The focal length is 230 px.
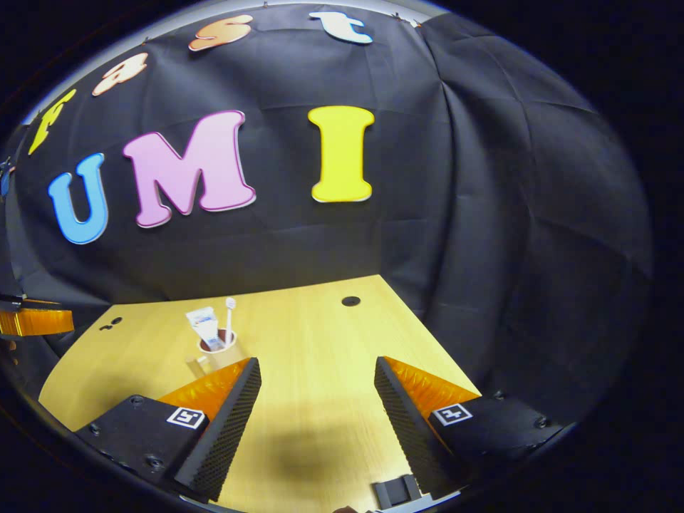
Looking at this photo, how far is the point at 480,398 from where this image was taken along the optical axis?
69 millimetres

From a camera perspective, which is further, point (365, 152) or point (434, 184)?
point (434, 184)

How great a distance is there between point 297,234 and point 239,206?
0.188 metres

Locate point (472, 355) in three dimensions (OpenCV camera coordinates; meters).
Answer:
(0.479, 0.389, 0.646)

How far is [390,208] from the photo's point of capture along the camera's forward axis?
66.0 centimetres

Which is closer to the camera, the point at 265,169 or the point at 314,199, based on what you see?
the point at 265,169

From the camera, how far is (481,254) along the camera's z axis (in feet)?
1.961

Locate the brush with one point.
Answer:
(227, 319)

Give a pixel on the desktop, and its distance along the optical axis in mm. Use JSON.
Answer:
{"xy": [313, 334], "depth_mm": 516}

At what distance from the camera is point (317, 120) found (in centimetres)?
49.6

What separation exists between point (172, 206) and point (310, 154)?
15.92 inches

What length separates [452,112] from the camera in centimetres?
54.8

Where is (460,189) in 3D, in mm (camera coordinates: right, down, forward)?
(367, -231, 604)

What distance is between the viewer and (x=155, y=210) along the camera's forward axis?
1.505 feet

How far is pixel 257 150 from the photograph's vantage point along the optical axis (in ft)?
1.633

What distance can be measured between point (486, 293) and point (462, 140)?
54.1cm

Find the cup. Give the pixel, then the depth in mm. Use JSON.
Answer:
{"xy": [218, 347], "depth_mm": 343}

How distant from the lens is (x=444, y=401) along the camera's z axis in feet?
0.266

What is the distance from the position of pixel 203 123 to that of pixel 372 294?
0.731 meters

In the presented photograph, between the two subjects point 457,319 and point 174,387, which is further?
point 457,319
